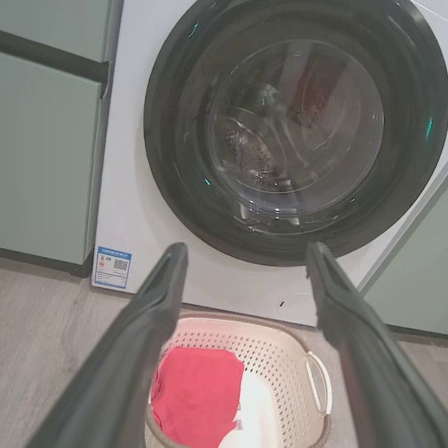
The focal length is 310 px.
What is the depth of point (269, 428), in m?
0.583
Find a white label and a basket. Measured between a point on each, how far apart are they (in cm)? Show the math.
White label: pixel (112, 269), depth ≈ 67.4 cm
Basket: pixel (284, 411), depth ≈ 59.1 cm
Offset in the image plane ≈ 45.5 cm
Depth offset = 67.4 - 59.1 = 8.3 cm
Distance = sqrt(offset in the image plane^2 + depth offset^2) = sqrt(45.5^2 + 8.3^2) = 46.3 cm
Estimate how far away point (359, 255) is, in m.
0.689
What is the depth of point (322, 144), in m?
0.562
